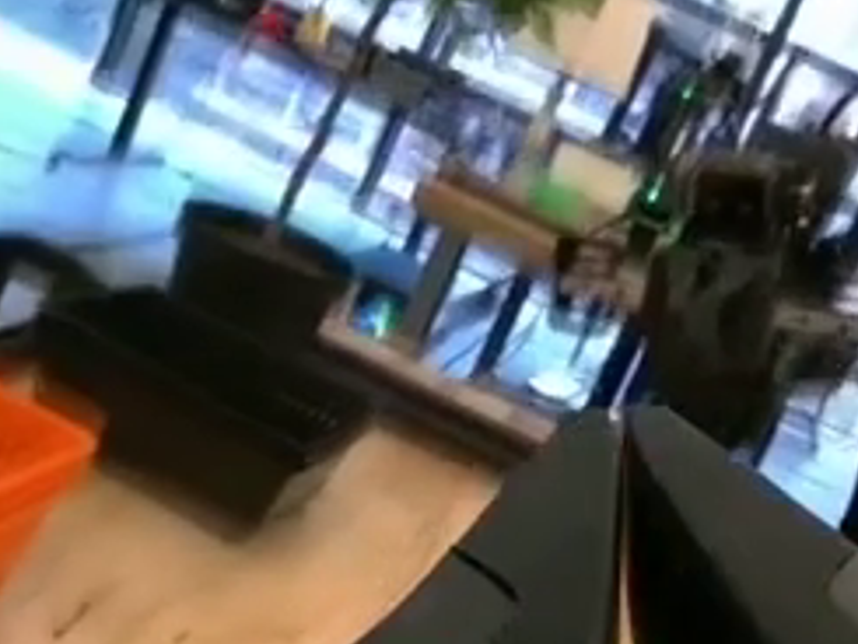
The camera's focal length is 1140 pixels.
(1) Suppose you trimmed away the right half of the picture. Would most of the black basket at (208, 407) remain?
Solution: yes
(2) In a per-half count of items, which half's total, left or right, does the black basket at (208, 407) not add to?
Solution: right
